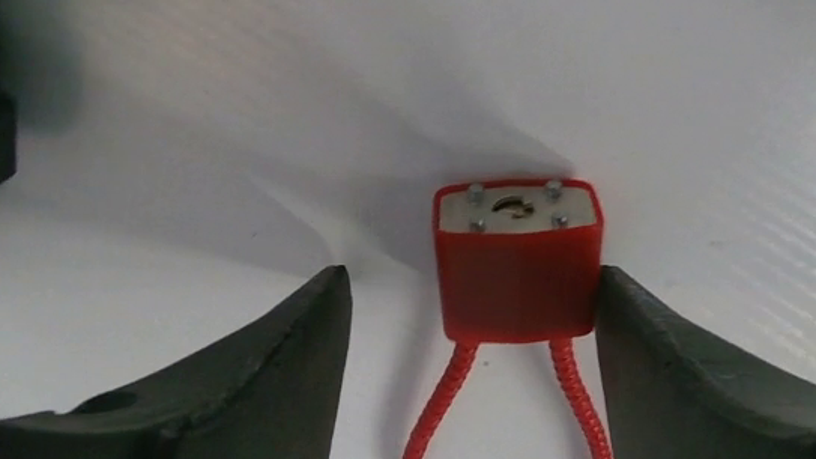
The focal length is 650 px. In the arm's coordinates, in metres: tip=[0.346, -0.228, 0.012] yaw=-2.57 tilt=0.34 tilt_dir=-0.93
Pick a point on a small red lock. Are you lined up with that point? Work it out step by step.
Small red lock: at (517, 224)
Going straight down, the gripper lands at: (473, 276)
Error right in the picture ≈ 0.009 m
Error up in the picture ≈ 0.023 m
Picture right, in the arm's axes = (cos(yaw), sin(yaw)) = (cos(-2.57), sin(-2.57)) = (-0.841, -0.541)
Picture up, in the arm's axes = (-sin(yaw), cos(yaw)) = (0.541, -0.841)
Move = error right · picture right + error up · picture up = 0.009 · (-0.841, -0.541) + 0.023 · (0.541, -0.841) = (0.005, -0.024) m
New position = tip + move = (0.346, -0.228) + (0.005, -0.024) = (0.351, -0.252) m
Length of the move = √(0.005² + (-0.024)²) = 0.025 m
Lined up (within 0.02 m)? 0.025 ≥ 0.02, so no
